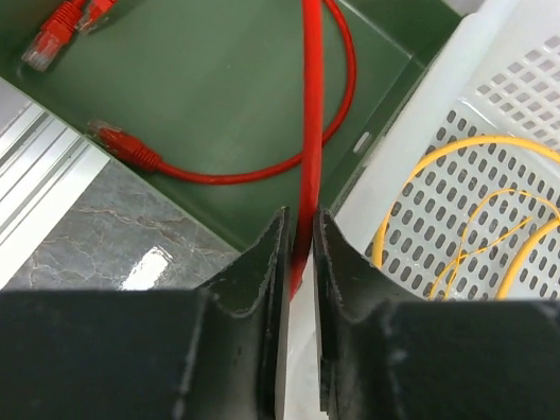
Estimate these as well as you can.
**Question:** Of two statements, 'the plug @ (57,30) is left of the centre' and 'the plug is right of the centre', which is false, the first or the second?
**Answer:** The second

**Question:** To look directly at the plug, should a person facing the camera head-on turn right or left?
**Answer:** Right

